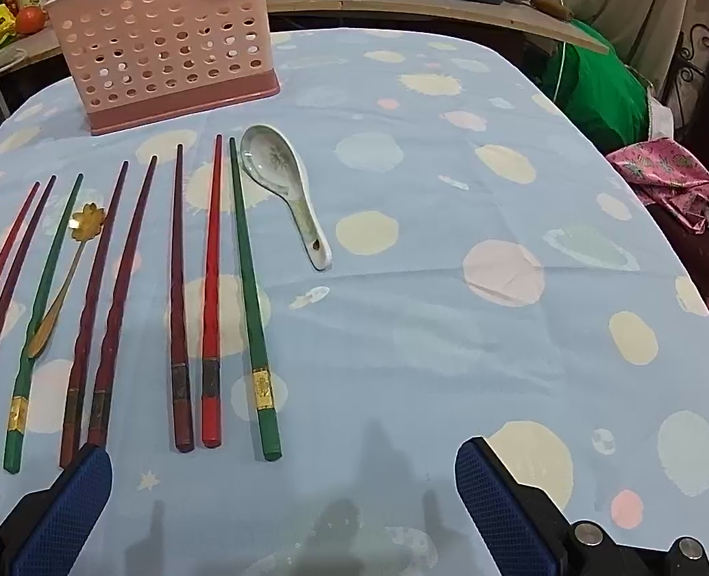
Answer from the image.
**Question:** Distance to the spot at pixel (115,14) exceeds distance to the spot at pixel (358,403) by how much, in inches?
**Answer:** 3.1 inches

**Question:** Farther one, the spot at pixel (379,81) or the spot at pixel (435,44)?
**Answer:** The spot at pixel (435,44)

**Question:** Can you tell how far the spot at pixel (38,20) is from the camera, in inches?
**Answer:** 24.1 inches

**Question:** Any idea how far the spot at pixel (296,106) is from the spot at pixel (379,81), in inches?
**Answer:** 3.9 inches

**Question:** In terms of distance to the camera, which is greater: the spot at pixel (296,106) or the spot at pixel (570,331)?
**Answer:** The spot at pixel (296,106)

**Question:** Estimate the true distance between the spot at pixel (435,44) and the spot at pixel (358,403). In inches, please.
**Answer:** 19.8 inches

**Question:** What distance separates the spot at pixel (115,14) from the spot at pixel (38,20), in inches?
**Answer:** 28.6 inches

